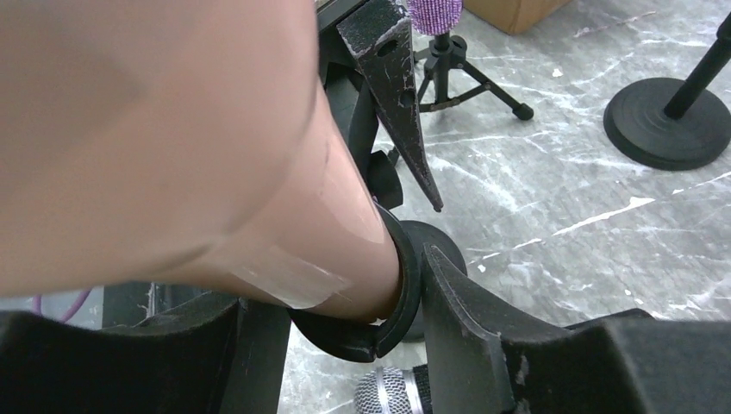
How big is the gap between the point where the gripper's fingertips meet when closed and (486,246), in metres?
0.24

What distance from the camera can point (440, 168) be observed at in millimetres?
404

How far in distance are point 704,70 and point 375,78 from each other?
0.34m

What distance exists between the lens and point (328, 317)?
0.12 metres

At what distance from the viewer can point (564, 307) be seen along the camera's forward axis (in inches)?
12.62

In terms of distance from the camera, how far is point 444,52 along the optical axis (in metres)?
0.35

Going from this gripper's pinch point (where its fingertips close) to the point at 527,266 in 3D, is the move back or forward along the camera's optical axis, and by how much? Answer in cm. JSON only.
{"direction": "forward", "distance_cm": 19.2}

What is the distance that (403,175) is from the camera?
0.41 meters

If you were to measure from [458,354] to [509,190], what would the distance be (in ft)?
1.10

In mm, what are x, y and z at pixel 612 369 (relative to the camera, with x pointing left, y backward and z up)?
(-20, -31, -14)

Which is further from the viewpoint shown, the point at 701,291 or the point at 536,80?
the point at 536,80

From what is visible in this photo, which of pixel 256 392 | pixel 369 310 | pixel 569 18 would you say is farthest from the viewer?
pixel 569 18

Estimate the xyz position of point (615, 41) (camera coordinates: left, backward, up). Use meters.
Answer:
(-0.294, -0.446, 0.197)

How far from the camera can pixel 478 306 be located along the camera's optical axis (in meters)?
0.09

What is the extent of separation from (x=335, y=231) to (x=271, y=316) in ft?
0.12

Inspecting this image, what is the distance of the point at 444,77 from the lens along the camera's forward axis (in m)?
0.38

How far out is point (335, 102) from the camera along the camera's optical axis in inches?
5.53

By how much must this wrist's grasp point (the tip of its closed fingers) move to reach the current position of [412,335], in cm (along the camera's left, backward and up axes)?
(-4.1, -17.8, -9.6)

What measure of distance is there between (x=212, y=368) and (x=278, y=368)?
0.05m

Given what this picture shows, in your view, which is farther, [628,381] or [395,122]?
[395,122]

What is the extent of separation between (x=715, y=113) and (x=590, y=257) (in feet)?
0.65

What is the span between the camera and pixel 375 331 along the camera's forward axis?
0.400 ft

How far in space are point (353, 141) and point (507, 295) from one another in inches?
9.63

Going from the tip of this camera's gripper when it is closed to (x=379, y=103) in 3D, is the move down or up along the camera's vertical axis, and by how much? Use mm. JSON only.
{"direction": "up", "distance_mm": 59}

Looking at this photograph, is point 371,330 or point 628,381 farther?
point 371,330

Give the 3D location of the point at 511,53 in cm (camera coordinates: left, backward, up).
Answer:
(-17.3, -46.3, 18.9)

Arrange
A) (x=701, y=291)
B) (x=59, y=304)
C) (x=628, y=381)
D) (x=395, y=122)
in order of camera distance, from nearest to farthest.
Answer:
1. (x=628, y=381)
2. (x=395, y=122)
3. (x=701, y=291)
4. (x=59, y=304)
